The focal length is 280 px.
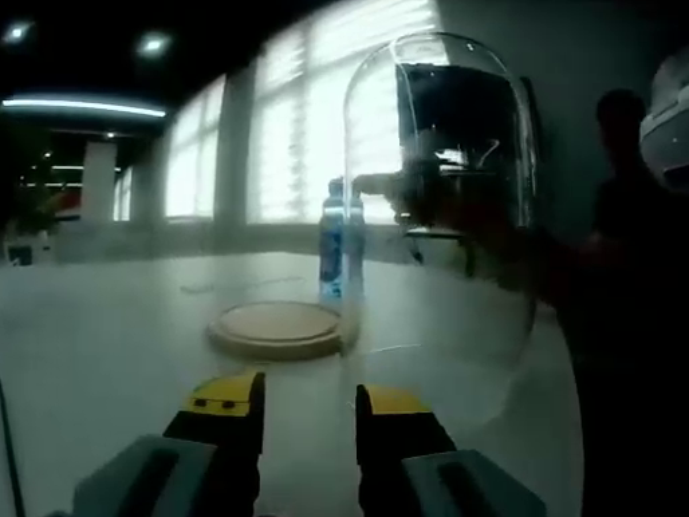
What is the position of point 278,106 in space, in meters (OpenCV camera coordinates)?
(-0.537, -1.290, 2.107)

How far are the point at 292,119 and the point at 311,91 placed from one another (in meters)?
0.272

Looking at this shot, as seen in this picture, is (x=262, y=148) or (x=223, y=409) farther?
(x=262, y=148)

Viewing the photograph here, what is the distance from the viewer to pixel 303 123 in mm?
1926

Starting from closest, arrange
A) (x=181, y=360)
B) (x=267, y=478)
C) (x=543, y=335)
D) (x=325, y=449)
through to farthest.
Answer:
1. (x=267, y=478)
2. (x=325, y=449)
3. (x=181, y=360)
4. (x=543, y=335)

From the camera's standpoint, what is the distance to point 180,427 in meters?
0.062

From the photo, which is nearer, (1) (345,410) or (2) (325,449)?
(2) (325,449)

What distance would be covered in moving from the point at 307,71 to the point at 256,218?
130.6cm

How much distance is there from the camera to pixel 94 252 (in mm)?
762

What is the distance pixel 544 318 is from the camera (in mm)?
363

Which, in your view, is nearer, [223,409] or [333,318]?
[223,409]

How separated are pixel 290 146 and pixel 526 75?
1694 millimetres

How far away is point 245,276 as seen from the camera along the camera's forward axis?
27.68 inches

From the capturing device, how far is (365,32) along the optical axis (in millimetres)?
1541

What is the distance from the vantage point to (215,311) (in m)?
0.388

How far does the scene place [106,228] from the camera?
0.808m

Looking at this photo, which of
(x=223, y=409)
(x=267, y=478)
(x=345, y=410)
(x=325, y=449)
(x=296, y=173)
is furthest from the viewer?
(x=296, y=173)

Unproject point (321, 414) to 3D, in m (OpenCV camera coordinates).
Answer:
(-0.014, 0.105, 0.169)

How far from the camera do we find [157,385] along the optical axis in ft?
0.564

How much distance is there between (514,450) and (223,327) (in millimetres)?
299

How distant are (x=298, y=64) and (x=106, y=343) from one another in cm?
244.9

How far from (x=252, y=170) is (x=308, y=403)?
2442 millimetres

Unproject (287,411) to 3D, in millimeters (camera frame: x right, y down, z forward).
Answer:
(-37, 104, 170)
